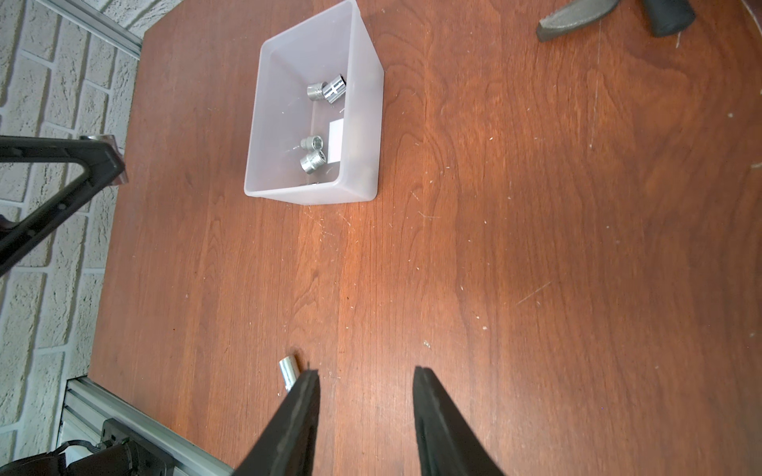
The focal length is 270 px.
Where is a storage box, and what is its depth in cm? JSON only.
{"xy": [324, 48], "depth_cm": 26.1}
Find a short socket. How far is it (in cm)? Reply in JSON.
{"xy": [313, 161], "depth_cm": 28.8}
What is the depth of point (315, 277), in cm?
28.2
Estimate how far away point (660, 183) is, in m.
0.163
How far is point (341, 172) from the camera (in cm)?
19.4
